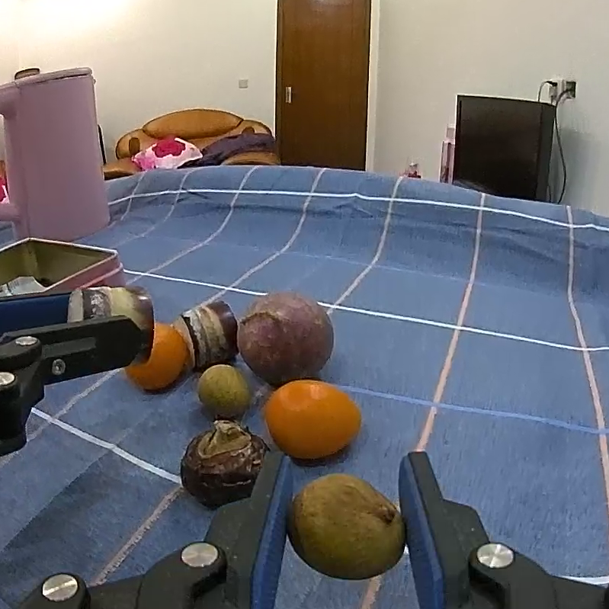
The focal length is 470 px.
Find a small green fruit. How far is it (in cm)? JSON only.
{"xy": [223, 392], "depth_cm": 21.8}
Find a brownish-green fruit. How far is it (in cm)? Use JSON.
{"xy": [346, 530], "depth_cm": 9.9}
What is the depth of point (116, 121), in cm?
371.1
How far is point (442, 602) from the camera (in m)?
0.069
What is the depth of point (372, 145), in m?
4.366
